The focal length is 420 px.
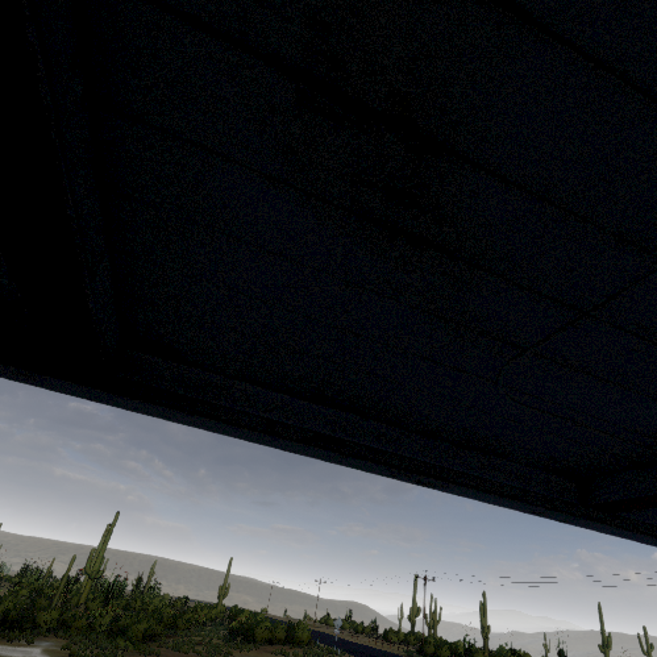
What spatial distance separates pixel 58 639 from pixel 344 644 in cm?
3249

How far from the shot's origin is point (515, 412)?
2.40 meters

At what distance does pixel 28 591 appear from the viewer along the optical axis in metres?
49.6

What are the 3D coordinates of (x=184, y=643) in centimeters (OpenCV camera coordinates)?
(-933, 2082, 2748)

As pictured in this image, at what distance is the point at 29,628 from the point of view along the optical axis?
25669 mm

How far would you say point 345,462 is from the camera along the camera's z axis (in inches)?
108

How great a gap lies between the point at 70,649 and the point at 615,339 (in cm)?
2982

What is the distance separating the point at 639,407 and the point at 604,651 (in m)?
87.7

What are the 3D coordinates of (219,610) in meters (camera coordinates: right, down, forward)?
(-14.67, 38.67, 56.85)

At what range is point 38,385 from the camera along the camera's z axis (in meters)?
2.42

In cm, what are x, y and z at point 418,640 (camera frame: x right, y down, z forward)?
(1530, 5304, 6835)

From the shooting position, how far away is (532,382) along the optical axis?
6.85 ft

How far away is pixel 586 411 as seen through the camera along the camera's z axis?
224cm

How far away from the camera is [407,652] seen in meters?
47.9

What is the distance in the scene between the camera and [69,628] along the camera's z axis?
27.6 m

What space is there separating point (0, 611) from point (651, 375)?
106ft
